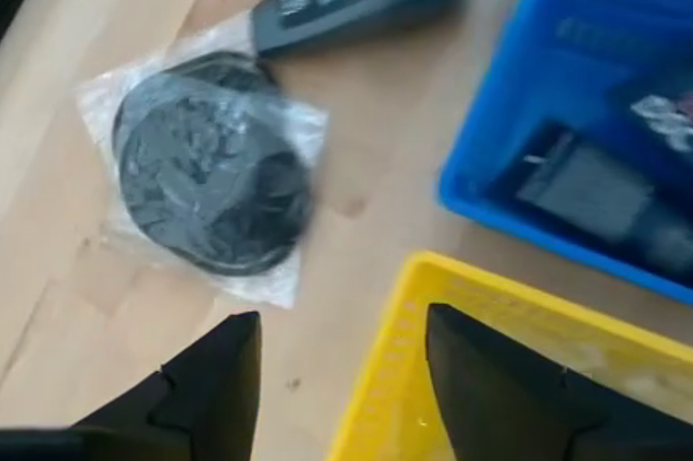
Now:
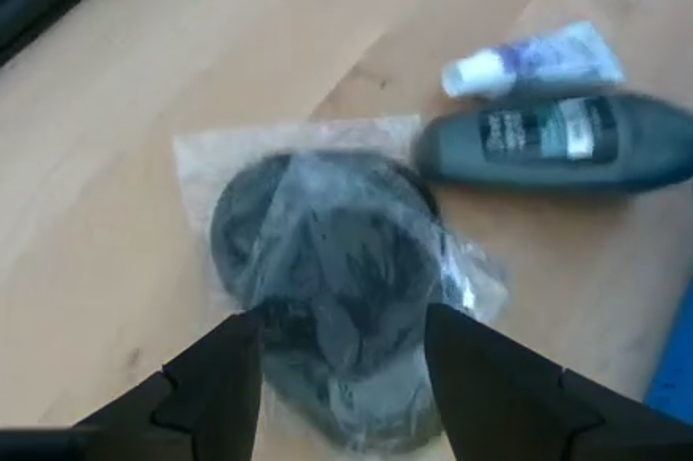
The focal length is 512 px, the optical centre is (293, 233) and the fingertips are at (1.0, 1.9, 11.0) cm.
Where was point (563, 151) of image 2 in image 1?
out of view
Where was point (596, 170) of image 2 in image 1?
[367, 2]
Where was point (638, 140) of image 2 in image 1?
out of view
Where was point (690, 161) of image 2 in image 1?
out of view
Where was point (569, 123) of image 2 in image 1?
out of view
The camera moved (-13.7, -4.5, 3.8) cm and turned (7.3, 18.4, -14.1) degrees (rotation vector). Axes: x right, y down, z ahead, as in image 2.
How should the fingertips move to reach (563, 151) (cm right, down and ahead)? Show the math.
Same point in image 1: out of view, so can't triangulate
Depth by eye ≈ 19.7 cm
Right of the camera = (x - centre x) · depth / focal length = (563 - 293) · 19.7 / 512 = 10.4 cm
Down from the camera = (y - centre y) · depth / focal length = (151 - 233) · 19.7 / 512 = -3.2 cm
Offset = (right, down, depth) - fingertips = (10.4, -3.2, 19.7) - (1.0, 1.9, 11.0) = (9.4, -5.1, 8.7) cm
Is that point where the fingertips would close? no
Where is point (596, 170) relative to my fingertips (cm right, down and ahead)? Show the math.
Same point in image 1: (367, 2)
Lens distortion: small
Without the rotation = (367, 2) rotated by (-7.3, -18.4, 14.1) degrees = (247, 82)
Shift in x = 247 - 596 = -349 px
Pixels from centre = 247 - 293 = -46 px
Depth = (focal length · move right - pixels from centre · move ahead) / shift = (512 · (-13.7) - (-46) · 3.8) / (-349) = (-7014.4 - (-174.8)) / (-349) = -6839.6 / (-349) = 19.6 cm
Right of the camera = (x - centre x) · depth / focal length = (596 - 293) · 19.6 / 512 = 11.6 cm
Down from the camera = (y - centre y) · depth / focal length = (170 - 233) · 19.6 / 512 = -2.4 cm
Offset = (right, down, depth) - fingertips = (11.6, -2.4, 19.6) - (1.0, 1.9, 11.0) = (10.6, -4.3, 8.6) cm
Is that point where the fingertips would close? no
